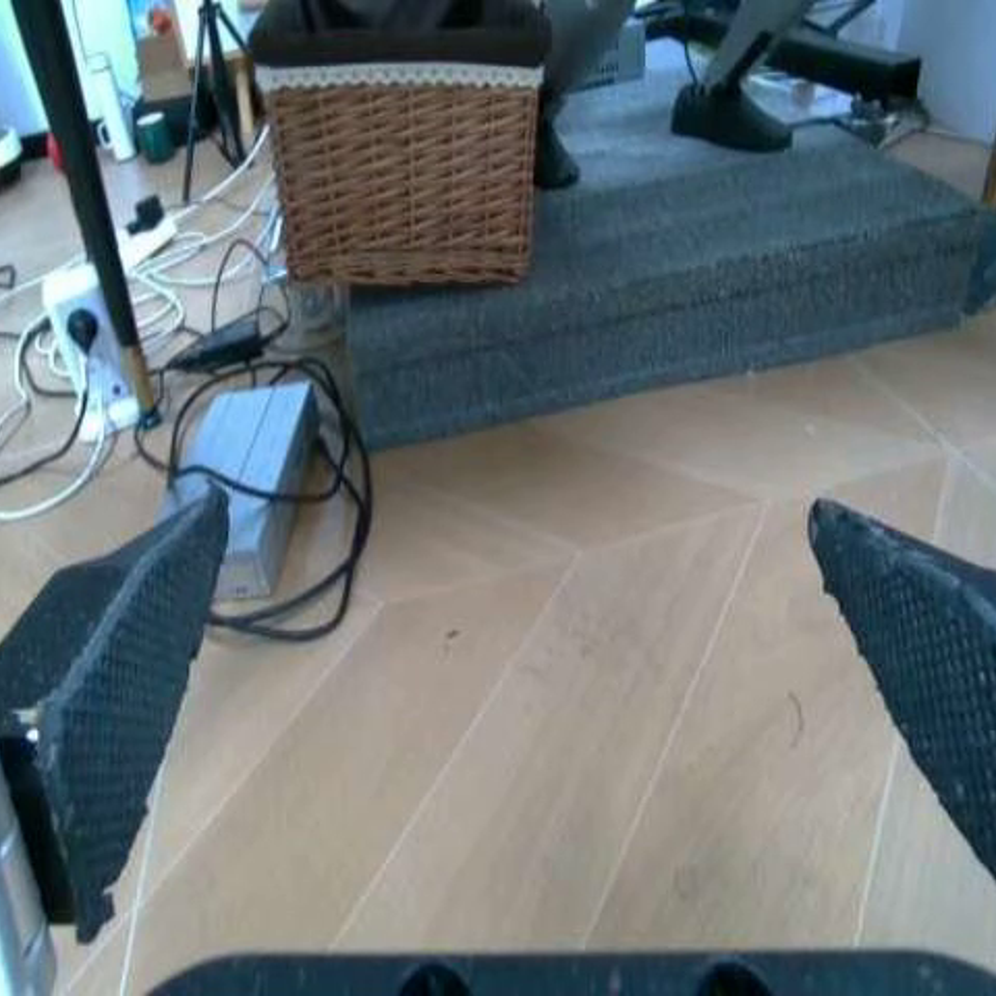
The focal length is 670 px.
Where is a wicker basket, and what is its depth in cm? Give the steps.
Location: (401, 144)
Opposite edges: (270, 144), (536, 144)
Size in pixels = 536 - 270 = 266 px
Physical size ≈ 29.5 cm
Depth = focal length × physical size / size in pixels = 670 × 29.5 / 266 = 74.3 cm
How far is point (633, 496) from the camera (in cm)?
71.9
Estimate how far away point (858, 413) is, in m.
0.76
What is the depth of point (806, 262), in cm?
79.6
